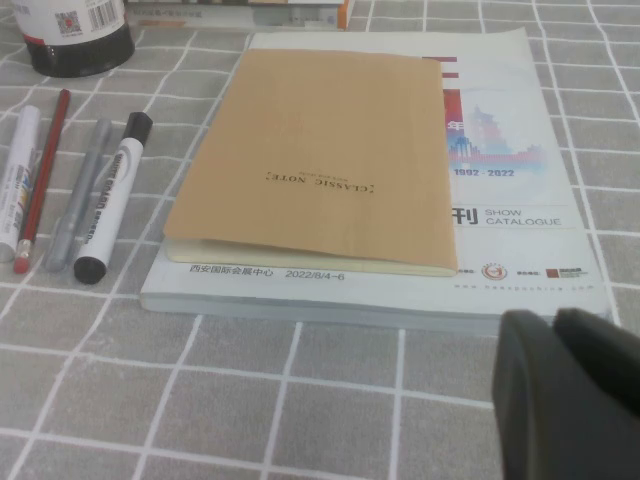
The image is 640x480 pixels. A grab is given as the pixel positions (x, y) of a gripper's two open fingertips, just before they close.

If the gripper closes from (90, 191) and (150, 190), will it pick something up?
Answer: Yes

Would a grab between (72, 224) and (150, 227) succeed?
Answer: Yes

